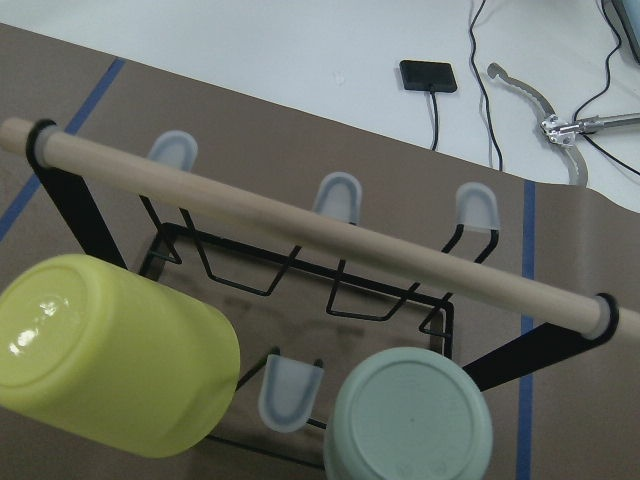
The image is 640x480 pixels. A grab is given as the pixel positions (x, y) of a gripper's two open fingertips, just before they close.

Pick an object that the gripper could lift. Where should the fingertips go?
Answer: [[231, 392], [331, 420]]

